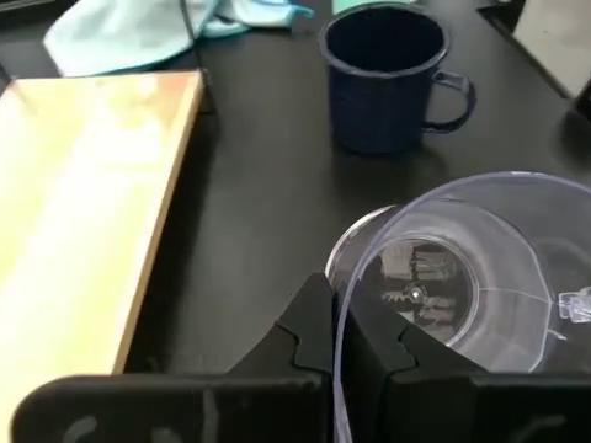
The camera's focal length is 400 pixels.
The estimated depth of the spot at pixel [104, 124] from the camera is thirty-seven centimetres.
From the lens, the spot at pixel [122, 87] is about thirty-nine centimetres away.
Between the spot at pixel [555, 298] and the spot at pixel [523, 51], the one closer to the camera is the spot at pixel [555, 298].
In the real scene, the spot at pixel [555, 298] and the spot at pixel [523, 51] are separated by forty-two centimetres, point to point.
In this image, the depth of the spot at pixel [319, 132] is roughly thirty-nine centimetres.
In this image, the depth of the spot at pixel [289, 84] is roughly forty-four centimetres.
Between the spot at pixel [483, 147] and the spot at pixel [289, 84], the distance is twenty-one centimetres.
